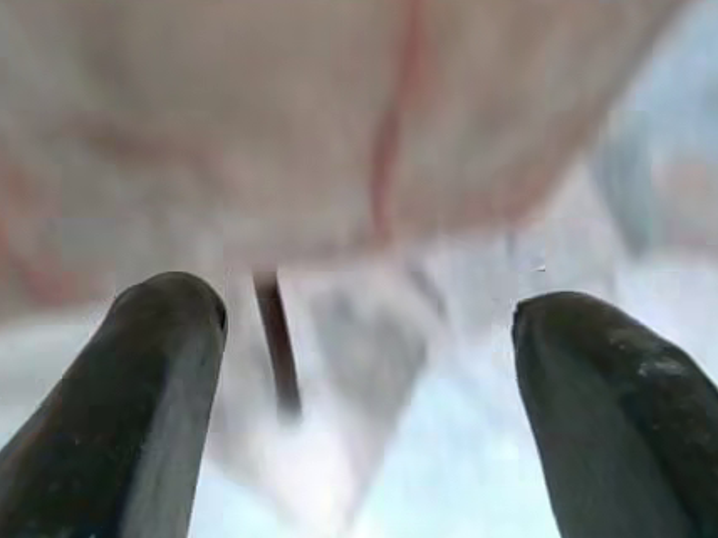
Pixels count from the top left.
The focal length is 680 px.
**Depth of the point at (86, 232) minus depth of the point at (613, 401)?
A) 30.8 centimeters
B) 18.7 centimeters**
A

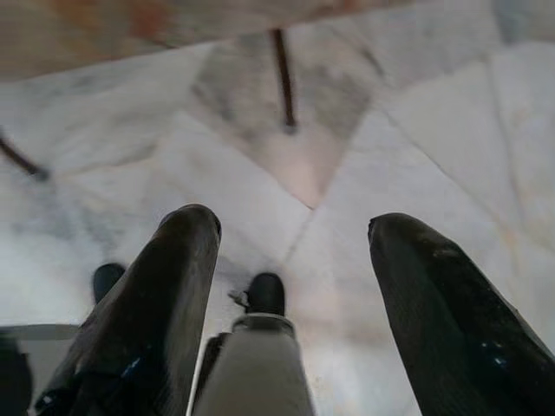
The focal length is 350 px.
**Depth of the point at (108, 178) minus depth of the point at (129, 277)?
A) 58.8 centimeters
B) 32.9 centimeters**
A

